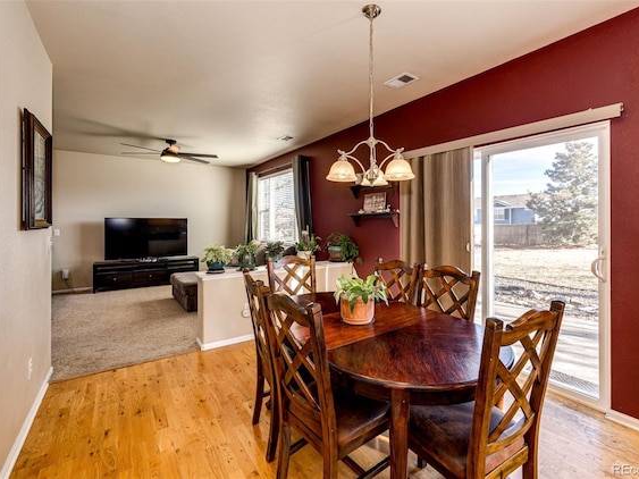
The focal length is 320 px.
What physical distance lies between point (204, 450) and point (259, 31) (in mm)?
2741

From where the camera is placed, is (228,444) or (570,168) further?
(570,168)

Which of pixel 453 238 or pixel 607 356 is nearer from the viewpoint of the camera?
pixel 607 356

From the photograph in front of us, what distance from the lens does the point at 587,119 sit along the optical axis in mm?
2145

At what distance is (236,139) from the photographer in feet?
16.4

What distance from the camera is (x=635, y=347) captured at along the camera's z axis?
79.4 inches

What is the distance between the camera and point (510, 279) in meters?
2.75

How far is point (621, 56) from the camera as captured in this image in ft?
6.64

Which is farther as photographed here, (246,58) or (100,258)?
(100,258)

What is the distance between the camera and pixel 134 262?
6.26 metres

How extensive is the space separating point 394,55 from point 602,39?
136 centimetres

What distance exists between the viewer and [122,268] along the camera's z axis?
6.09 m

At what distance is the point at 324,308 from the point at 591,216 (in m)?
2.02

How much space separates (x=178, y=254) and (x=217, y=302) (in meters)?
3.89

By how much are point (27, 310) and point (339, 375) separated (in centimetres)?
212

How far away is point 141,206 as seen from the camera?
21.7 feet

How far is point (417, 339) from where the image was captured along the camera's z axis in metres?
1.57

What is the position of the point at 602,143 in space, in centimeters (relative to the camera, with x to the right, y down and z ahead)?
(192, -65, 214)

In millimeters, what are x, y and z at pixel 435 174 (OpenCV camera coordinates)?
(1162, -655, 3169)

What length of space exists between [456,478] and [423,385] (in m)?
0.36

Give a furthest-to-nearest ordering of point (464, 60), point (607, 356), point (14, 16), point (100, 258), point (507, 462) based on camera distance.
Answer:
point (100, 258)
point (464, 60)
point (607, 356)
point (14, 16)
point (507, 462)

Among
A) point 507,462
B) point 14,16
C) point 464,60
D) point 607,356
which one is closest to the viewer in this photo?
point 507,462

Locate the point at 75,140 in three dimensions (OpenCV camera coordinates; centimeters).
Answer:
(-390, -159, 511)
